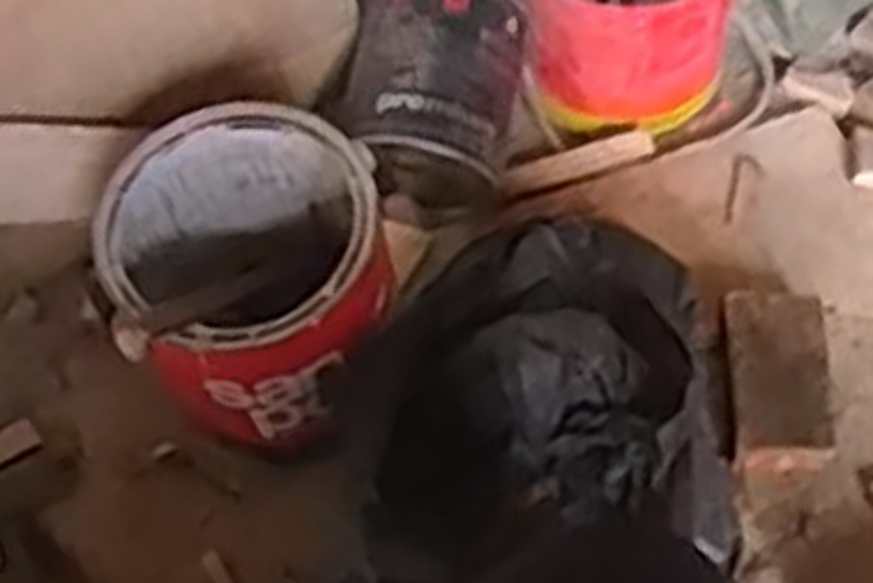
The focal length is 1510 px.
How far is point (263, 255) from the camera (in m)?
0.797
